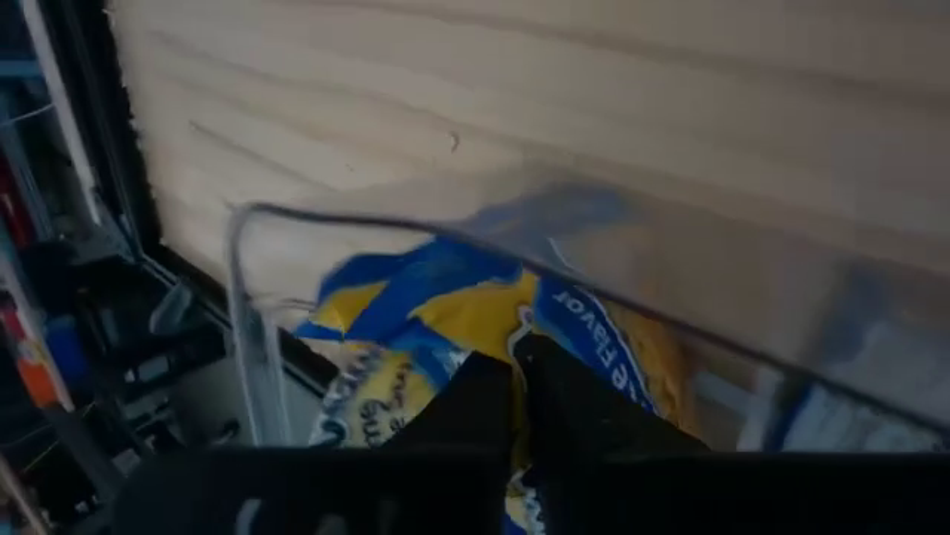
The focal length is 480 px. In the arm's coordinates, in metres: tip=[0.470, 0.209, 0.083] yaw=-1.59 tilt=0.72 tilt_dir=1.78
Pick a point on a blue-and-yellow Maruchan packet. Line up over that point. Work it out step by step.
Blue-and-yellow Maruchan packet: pixel (423, 303)
Going straight down, the gripper lands at: (664, 242)
Error right in the picture ≈ -0.022 m
Error up in the picture ≈ 0.010 m, after correcting for the viewing angle (in raw pixels, the point is below the landing spot)
Picture right, in the arm's axes = (cos(yaw), sin(yaw)) = (cos(-1.59), sin(-1.59)) = (-0.019, -1.000)
Picture up, in the arm's axes = (-sin(yaw), cos(yaw)) = (1.000, -0.019)
Move = error right × picture right + error up × picture up = -0.022 × (-0.019, -1.000) + 0.010 × (1.000, -0.019) = (0.010, 0.022) m
Goal = tip + move = (0.470, 0.209) + (0.010, 0.022) = (0.480, 0.231) m
Distance to move = √(0.010² + 0.022²) = 0.024 m
Already lined up (within 0.02 m)? 0.024 ≥ 0.02, so no
